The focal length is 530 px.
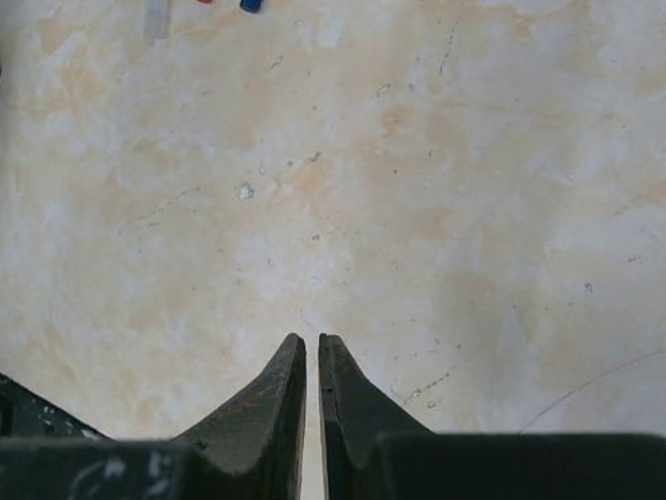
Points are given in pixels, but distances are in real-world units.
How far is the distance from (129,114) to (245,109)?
0.288 ft

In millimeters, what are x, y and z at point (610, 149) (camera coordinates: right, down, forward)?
(99, -36, 191)

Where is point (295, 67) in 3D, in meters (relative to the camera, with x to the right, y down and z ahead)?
(-0.018, -0.087, 0.257)

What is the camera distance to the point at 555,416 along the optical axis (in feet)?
0.64

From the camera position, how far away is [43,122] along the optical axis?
355 millimetres

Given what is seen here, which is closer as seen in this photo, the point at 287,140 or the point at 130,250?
the point at 287,140

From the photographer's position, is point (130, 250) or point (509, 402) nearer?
point (509, 402)

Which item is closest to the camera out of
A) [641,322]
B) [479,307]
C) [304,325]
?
[641,322]

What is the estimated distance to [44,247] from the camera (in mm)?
351

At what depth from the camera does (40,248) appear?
35.3 cm

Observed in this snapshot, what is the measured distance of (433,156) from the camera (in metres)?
0.22

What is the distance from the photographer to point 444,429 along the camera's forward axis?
21.5cm

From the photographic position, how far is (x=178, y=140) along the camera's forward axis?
0.961 feet

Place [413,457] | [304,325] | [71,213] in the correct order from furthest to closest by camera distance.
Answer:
[71,213], [304,325], [413,457]

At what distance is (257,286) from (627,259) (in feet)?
0.53

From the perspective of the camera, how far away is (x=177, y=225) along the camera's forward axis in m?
0.29

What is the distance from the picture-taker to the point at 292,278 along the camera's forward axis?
0.25m

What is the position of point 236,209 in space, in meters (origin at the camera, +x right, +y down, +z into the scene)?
(-0.050, -0.020, 0.272)

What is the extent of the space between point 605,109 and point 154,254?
23.4cm

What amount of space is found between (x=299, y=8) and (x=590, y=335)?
0.641ft

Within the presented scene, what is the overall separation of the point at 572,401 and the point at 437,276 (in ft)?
0.23

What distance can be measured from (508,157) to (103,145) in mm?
241

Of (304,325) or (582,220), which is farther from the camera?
(304,325)
